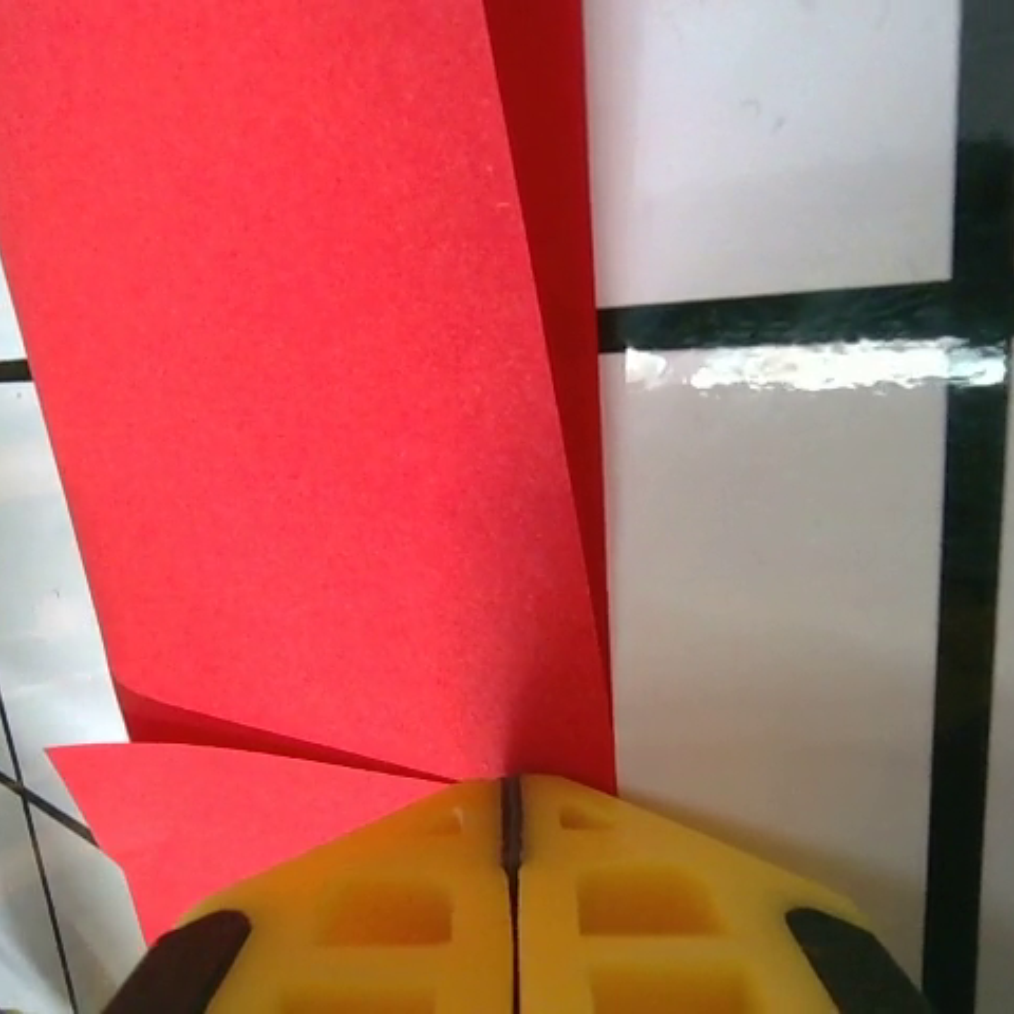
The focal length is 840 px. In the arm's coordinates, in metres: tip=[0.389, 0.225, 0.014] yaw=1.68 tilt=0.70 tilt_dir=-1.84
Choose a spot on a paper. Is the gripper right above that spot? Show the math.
Paper: at (288, 404)
Going straight down, the gripper lands at: (528, 813)
Error right in the image ≈ -0.030 m
Error up in the image ≈ 0.046 m
Image right, in the arm's axes = (cos(yaw), sin(yaw)) = (cos(1.68), sin(1.68)) = (-0.109, 0.994)
Image up, in the arm's axes = (-sin(yaw), cos(yaw)) = (-0.994, -0.109)
Move = error right × image right + error up × image up = -0.030 × (-0.109, 0.994) + 0.046 × (-0.994, -0.109) = (-0.042, -0.035) m
New position = tip + move = (0.389, 0.225) + (-0.042, -0.035) = (0.347, 0.190) m
Distance to move = √((-0.042)² + (-0.035)²) = 0.055 m
Lined up (within 0.02 m)? 0.055 ≥ 0.02, so no
